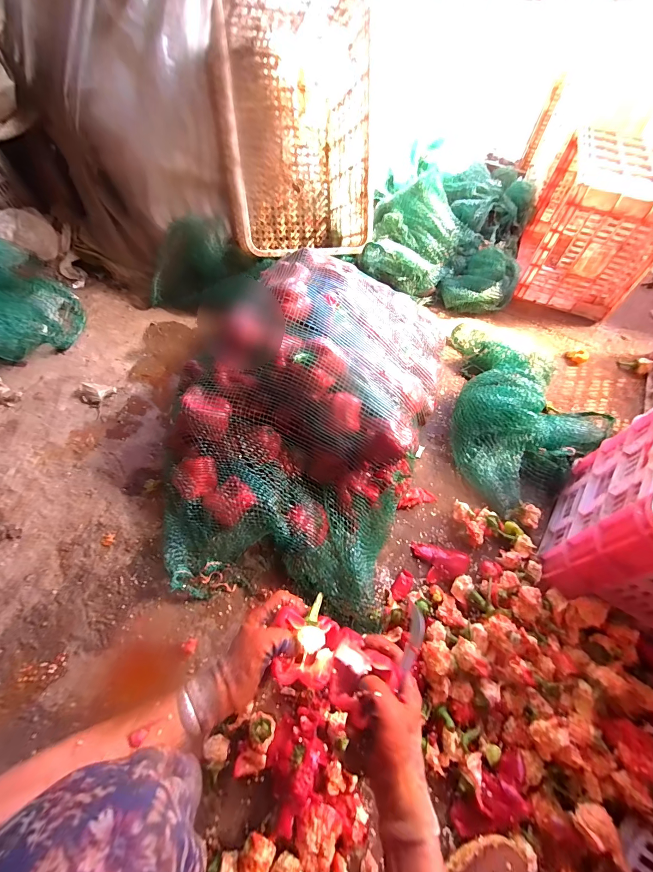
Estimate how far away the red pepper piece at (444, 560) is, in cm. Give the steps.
Edges: (411, 553), (470, 559)
Actual size ~ 11.0 cm
Size in the image = sqrt((470 - 411)**2 + (559 - 553)**2) = 59 px
Focal length ~ 340 px
Distance from the camera = focal length * actual size / size in the image = 340 * 11.0 / 59 = 63.4 cm
